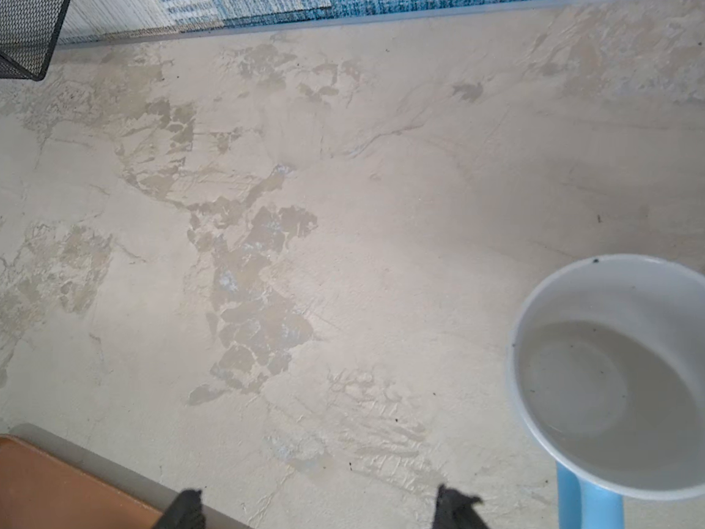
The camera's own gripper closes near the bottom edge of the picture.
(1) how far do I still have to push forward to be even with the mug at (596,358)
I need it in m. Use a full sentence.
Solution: Moving straight along its axis, the tool tip reaches the level of the mug at (596,358) after 0.130 metres.
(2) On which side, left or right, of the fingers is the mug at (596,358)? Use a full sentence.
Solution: For alignment with the mug at (596,358), the direction of travel is right.
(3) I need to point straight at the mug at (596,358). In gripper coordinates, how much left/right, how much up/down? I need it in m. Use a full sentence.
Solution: To center the mug at (596,358) on the tool axis, the gripper moves 0.162 metres right and 0.055 metres down.
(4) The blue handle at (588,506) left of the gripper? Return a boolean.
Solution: False
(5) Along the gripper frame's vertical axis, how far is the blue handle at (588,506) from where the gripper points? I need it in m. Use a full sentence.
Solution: The TCP, moving up or down in the gripper's frame to center on the blue handle at (588,506), needs to go 0.051 metres down.
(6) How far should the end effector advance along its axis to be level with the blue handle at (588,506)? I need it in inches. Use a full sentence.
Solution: In the pointing direction, the distance still to close between the jaws and the blue handle at (588,506) is 1.6 inches.
